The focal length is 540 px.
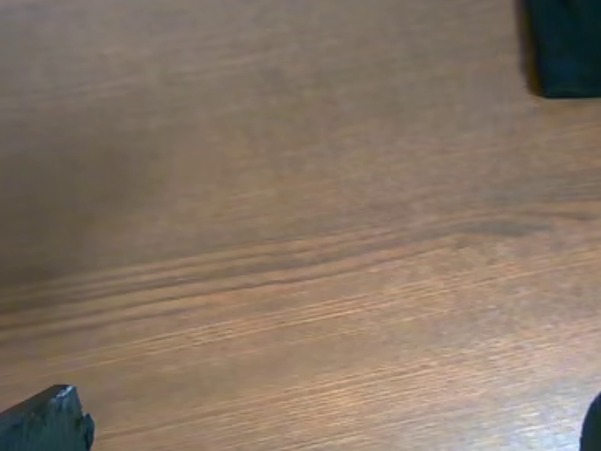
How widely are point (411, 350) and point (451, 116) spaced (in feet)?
0.58

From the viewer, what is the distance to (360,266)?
36.5cm

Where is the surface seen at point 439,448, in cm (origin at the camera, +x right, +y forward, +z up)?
(8.6, 32.6, -13.7)

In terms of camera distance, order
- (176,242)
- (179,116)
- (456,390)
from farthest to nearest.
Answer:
(179,116), (176,242), (456,390)

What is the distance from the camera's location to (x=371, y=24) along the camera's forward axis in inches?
16.92

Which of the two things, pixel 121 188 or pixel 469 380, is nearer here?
pixel 469 380

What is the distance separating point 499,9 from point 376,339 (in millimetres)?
288

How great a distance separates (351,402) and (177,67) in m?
0.28

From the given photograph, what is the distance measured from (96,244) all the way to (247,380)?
140 millimetres

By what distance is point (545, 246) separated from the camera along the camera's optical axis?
0.36 meters

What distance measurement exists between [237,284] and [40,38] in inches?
10.23

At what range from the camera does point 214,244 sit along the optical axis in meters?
0.37

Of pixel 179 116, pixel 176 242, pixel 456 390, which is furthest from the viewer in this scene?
pixel 179 116

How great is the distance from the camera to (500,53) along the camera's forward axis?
0.42 meters

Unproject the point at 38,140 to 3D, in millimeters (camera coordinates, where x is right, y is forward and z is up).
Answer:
(-193, 407, 63)

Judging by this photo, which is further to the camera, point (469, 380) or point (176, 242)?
point (176, 242)

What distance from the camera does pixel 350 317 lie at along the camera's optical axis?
0.35 m

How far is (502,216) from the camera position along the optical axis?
37.2cm

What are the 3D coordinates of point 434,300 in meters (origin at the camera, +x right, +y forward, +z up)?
(0.090, 0.355, -0.050)

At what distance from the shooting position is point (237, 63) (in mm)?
422

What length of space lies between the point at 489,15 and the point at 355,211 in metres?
0.20

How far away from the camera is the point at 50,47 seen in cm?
43.3
